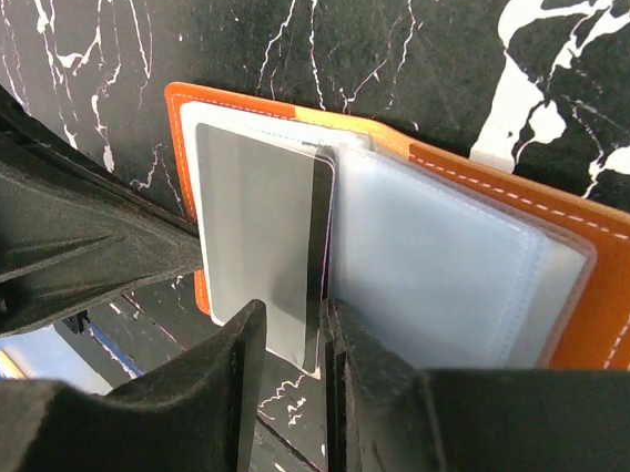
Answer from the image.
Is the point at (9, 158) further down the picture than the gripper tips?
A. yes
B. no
B.
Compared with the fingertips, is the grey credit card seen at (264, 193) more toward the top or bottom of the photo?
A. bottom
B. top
B.
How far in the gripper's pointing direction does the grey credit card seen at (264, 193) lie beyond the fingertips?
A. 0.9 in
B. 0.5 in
A.
